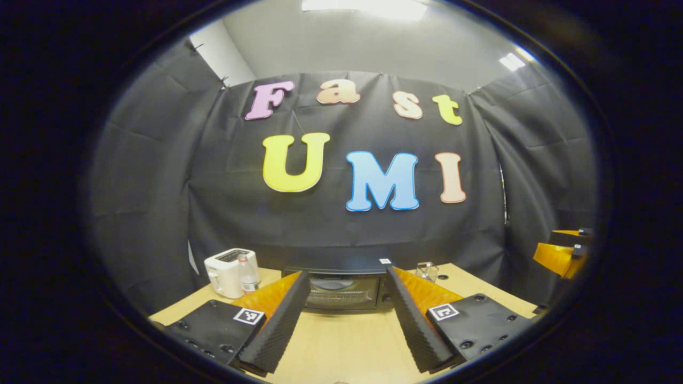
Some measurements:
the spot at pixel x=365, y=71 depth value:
98.7 centimeters
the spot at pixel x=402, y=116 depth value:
88.1 centimeters
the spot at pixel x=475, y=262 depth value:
74.2 centimeters
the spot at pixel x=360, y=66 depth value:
96.7 centimeters
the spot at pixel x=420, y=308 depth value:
7.1 centimeters
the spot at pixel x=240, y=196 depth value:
78.3 centimeters
